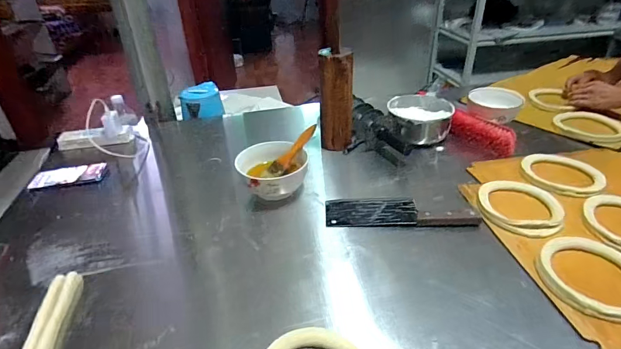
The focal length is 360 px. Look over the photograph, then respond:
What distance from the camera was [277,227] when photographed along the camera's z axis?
70.0 centimetres

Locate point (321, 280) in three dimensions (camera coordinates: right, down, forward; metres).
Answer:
(0.018, 0.172, 0.594)

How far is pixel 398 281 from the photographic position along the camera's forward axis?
0.59m

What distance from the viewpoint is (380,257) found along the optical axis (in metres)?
0.63

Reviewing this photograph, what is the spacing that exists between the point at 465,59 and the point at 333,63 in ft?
7.04

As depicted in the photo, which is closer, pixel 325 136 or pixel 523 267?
pixel 523 267

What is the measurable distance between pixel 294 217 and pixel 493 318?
0.38 m

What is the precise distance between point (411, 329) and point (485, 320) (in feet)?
0.35

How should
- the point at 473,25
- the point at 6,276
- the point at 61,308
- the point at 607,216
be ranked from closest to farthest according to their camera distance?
1. the point at 61,308
2. the point at 6,276
3. the point at 607,216
4. the point at 473,25

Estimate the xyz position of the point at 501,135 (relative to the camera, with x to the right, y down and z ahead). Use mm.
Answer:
(469, -97, 881)

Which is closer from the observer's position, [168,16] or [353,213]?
[353,213]

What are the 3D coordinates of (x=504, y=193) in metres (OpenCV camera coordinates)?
(0.399, 0.039, 0.741)

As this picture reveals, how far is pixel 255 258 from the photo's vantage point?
62.4 centimetres

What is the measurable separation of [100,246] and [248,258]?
0.29 meters

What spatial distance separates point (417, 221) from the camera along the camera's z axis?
0.68 metres

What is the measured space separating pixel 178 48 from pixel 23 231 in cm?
221.1

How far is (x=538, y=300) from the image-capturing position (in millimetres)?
538

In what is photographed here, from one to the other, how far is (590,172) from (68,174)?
3.862ft

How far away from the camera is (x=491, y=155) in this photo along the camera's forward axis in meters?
0.90

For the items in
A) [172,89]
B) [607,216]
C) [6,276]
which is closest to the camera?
[6,276]

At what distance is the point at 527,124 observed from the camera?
3.427ft

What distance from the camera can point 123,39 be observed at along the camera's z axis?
1.08m

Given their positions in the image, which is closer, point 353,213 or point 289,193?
point 353,213
